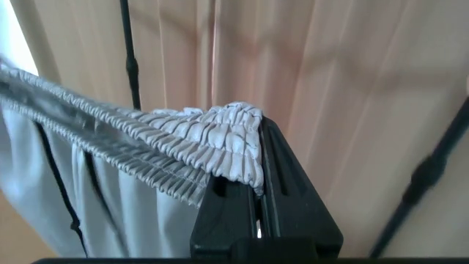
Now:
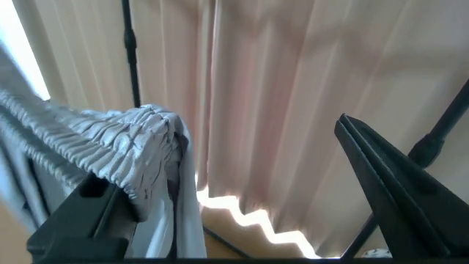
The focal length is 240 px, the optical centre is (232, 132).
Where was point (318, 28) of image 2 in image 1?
[315, 49]
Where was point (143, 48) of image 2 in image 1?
[144, 72]
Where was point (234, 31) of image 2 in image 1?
[232, 53]
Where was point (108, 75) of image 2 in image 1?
[110, 97]
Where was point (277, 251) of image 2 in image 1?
out of view
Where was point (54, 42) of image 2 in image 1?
[58, 67]
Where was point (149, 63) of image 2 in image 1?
[150, 85]
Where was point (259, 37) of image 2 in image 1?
[257, 59]
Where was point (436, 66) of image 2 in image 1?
[434, 83]
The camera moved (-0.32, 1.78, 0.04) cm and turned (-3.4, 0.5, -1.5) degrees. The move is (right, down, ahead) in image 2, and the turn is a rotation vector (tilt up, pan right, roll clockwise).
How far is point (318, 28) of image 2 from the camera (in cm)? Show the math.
Same point in image 1: (315, 49)
Lens distortion: small
Without the rotation = (315, 49) rotated by (3.4, -0.5, 1.5) degrees = (317, 35)
Shift in y = 35 - 28 = 7 px, too small to triangulate
Depth ≈ 60.7 cm
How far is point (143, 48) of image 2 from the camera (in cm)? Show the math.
Same point in image 1: (144, 72)
Lens distortion: small
Without the rotation = (144, 72) rotated by (3.4, -0.5, 1.5) degrees = (142, 54)
Shift in y = 54 - 48 = 6 px, too small to triangulate
Depth ≈ 83.7 cm
